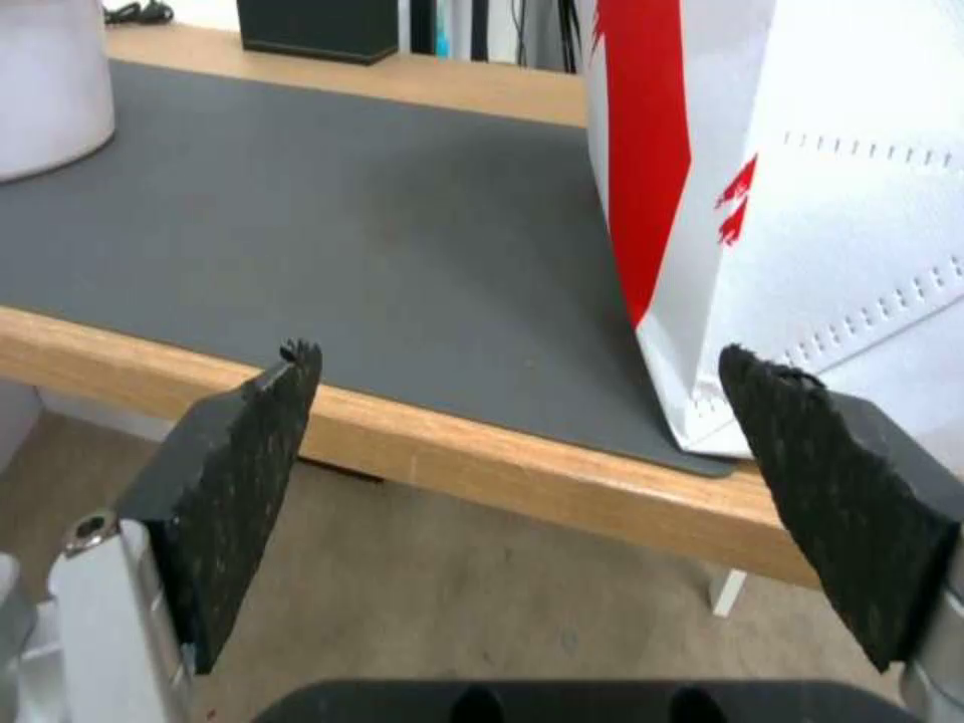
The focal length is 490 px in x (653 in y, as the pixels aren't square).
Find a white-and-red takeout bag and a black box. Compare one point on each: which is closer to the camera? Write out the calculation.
White-and-red takeout bag: pixel (778, 139), depth ≈ 17.0 cm
Black box: pixel (352, 31), depth ≈ 67.8 cm
Depths: 17.0 < 67.8
Closer: white-and-red takeout bag
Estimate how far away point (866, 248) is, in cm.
18.2
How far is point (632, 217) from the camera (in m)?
0.226
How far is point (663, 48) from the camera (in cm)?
19.4
